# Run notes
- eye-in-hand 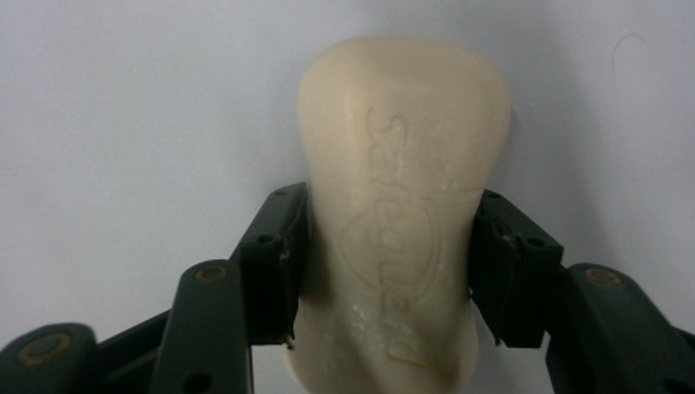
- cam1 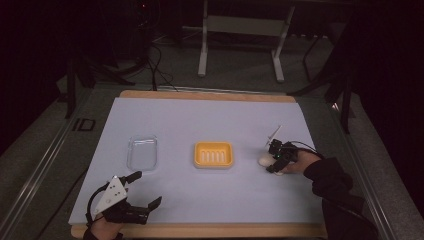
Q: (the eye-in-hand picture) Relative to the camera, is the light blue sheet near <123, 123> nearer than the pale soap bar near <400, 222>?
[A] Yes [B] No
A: [B] No
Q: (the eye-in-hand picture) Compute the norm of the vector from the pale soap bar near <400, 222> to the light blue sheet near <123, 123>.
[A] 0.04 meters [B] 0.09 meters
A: [B] 0.09 meters
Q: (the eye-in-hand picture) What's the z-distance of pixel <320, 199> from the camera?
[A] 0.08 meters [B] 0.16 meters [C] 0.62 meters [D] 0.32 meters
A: [A] 0.08 meters
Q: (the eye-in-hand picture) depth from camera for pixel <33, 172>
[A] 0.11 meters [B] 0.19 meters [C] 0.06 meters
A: [A] 0.11 meters
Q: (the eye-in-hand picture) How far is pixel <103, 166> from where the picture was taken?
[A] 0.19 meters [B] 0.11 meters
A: [B] 0.11 meters
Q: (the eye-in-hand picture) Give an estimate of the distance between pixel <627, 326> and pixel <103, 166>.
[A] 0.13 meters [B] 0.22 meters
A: [A] 0.13 meters
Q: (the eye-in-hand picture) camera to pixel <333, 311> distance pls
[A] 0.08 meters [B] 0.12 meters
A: [A] 0.08 meters
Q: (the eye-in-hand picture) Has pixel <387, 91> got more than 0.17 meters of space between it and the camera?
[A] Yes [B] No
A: [B] No
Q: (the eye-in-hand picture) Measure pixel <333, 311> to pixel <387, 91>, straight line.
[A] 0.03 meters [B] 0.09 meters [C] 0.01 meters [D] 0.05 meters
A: [D] 0.05 meters
